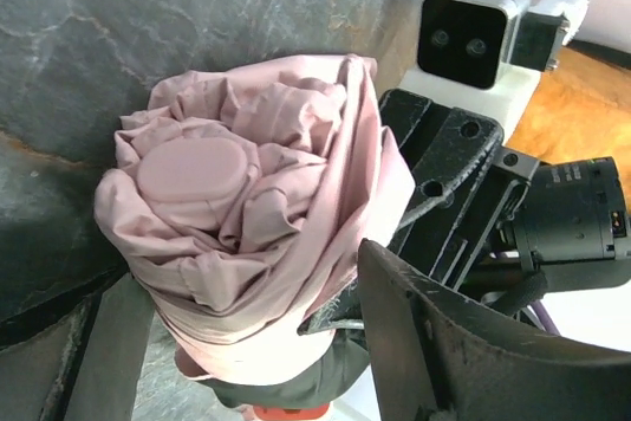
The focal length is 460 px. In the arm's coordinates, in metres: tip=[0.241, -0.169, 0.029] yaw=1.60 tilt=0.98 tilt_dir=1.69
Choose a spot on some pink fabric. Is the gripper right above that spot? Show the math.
Pink fabric: pixel (246, 192)
Spot straight below the gripper: (253, 257)
Gap right in the image: about -0.015 m
Gap up in the image: about 0.045 m
Image right, in the arm's axes = (cos(yaw), sin(yaw)) = (cos(1.60), sin(1.60)) = (-0.029, 1.000)
Image up, in the arm's axes = (-sin(yaw), cos(yaw)) = (-1.000, -0.029)
Move = gap right * image right + gap up * image up = -0.015 * (-0.029, 1.000) + 0.045 * (-1.000, -0.029) = (-0.045, -0.016) m
Goal = tip + move = (0.241, -0.169) + (-0.045, -0.016) = (0.196, -0.185) m
Length of the move = sqrt((-0.045)^2 + (-0.016)^2) = 0.048 m
Lined up (within 0.02 m)? 0.048 >= 0.02, so no
